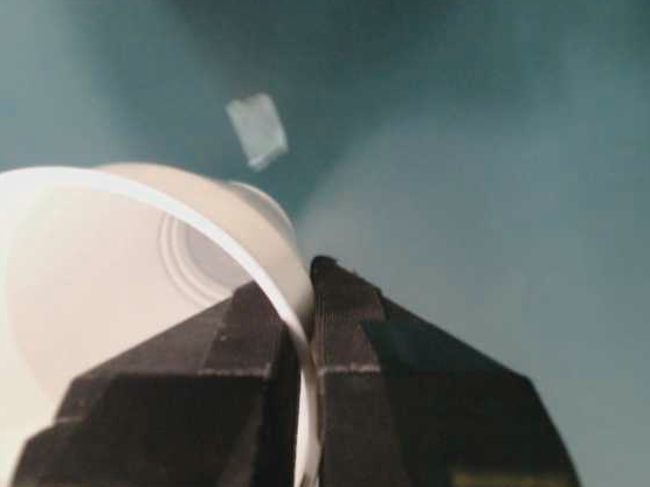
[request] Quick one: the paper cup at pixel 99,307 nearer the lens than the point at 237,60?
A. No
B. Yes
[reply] B. Yes
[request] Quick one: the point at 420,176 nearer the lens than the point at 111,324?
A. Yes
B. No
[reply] B. No
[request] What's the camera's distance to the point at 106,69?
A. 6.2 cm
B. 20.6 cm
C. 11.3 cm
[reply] B. 20.6 cm
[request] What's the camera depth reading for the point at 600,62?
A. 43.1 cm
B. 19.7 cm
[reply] B. 19.7 cm
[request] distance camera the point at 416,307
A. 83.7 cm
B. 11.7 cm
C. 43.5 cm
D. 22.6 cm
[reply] D. 22.6 cm
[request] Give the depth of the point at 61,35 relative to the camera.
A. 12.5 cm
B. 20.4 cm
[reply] B. 20.4 cm
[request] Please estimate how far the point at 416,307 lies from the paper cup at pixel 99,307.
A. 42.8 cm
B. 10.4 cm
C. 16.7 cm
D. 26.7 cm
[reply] B. 10.4 cm
